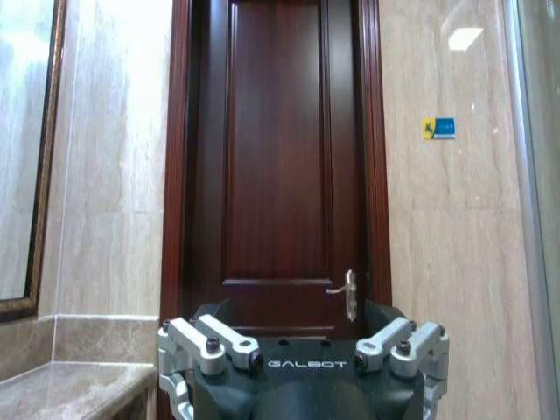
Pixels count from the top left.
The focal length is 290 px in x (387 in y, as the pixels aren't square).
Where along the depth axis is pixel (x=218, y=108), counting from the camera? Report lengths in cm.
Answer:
123.7 centimetres
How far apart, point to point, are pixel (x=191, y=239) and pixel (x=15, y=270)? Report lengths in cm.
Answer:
64.4 centimetres
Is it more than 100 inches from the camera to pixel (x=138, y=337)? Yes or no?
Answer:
no
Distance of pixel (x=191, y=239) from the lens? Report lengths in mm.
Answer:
1137 millimetres
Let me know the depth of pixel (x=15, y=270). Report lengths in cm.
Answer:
106.0 centimetres
